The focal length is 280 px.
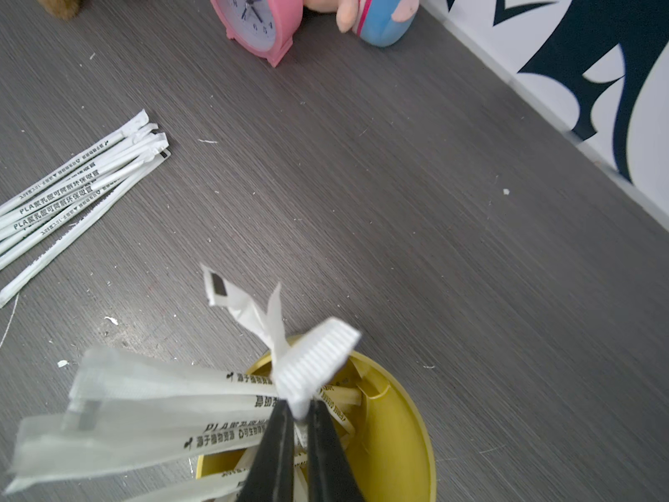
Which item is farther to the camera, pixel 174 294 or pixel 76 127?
pixel 76 127

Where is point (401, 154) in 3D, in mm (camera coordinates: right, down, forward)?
(77, -106, 343)

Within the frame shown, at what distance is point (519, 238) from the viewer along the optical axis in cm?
33.9

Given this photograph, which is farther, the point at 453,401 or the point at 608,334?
the point at 608,334

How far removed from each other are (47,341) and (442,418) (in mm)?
411

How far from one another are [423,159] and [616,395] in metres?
0.300

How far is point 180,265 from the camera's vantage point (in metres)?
0.290

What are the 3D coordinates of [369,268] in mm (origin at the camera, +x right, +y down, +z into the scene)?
(36, 18, 312)

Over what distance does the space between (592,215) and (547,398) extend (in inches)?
7.89

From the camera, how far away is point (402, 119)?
35.2 cm

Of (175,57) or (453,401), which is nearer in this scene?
(453,401)

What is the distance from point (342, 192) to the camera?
0.326m

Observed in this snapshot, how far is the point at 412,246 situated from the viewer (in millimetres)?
323

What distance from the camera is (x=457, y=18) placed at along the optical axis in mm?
392

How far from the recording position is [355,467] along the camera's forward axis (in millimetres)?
69

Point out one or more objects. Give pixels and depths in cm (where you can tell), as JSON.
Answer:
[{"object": "yellow cup", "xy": [393, 426]}, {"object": "pink alarm clock", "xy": [256, 26], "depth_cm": 31.3}, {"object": "pig plush", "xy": [375, 21], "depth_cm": 31.5}]

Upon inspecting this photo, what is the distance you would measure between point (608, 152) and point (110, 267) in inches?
23.05

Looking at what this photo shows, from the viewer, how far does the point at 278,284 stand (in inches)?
11.71
